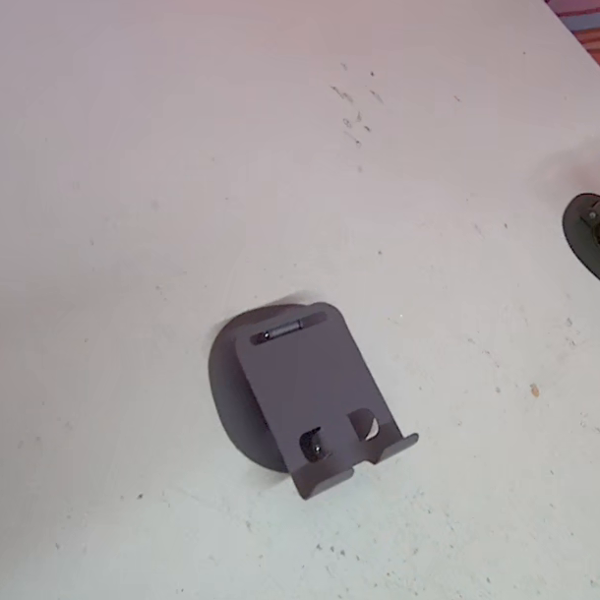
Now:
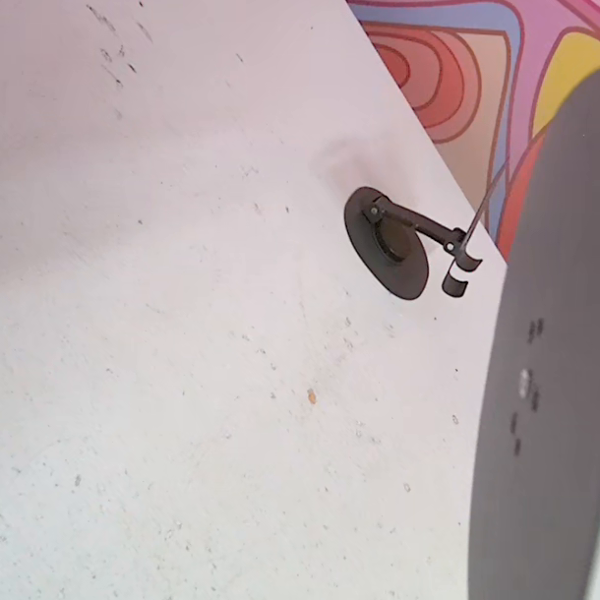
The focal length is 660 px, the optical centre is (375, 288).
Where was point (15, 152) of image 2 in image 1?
[286, 212]
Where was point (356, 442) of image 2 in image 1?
[581, 431]
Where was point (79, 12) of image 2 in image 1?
[325, 93]
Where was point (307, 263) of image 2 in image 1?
[526, 271]
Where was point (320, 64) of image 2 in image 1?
[533, 86]
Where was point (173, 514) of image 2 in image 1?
[416, 484]
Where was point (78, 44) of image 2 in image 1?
[325, 119]
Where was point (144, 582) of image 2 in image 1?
[395, 534]
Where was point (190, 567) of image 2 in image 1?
[431, 526]
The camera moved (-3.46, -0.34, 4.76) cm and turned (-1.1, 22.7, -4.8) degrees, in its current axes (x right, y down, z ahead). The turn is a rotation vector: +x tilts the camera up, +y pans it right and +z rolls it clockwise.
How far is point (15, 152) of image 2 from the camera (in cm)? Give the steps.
Match in image 1: (286, 212)
Lens distortion: small, but non-square pixels can throw off triangulation
Depth by eye ≈ 28.7 cm
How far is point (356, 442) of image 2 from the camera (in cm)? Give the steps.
Match in image 1: (581, 431)
Lens distortion: small, but non-square pixels can throw off triangulation
Depth by eye ≈ 36.1 cm
